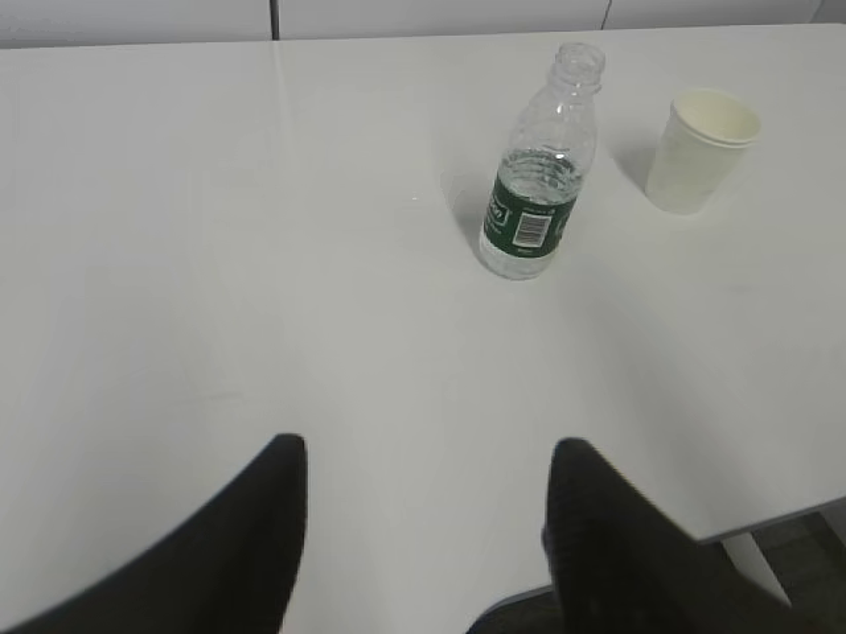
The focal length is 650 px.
The TCP must translate sideways to align with the bottle, by 7.4 cm to the right.
Along where the gripper points, the separation between its tips and the bottle is 31.0 cm.
